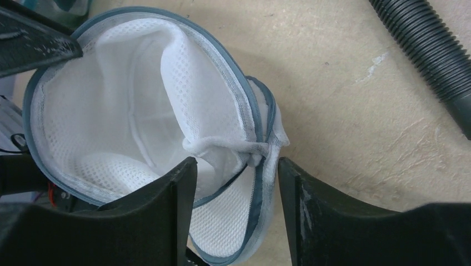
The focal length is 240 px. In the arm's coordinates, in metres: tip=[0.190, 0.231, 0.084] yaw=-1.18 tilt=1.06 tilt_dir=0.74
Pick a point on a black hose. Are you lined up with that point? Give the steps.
Black hose: at (427, 42)
Spot straight below the gripper: (238, 161)
Gap right in the picture ≈ 0.103 m
Gap up in the picture ≈ 0.071 m
Picture right, in the arm's axes = (cos(yaw), sin(yaw)) = (cos(-1.18), sin(-1.18)) = (0.381, -0.925)
Picture up, in the arm's axes = (-sin(yaw), cos(yaw)) = (0.925, 0.381)
Move = gap right × picture right + gap up × picture up = 0.103 × (0.381, -0.925) + 0.071 × (0.925, 0.381) = (0.105, -0.068) m
Goal = tip + move = (0.190, 0.231) + (0.105, -0.068) = (0.295, 0.163) m
Distance to move = √(0.105² + (-0.068)²) = 0.125 m
Lined up (within 0.02 m)? 0.125 ≥ 0.02, so no
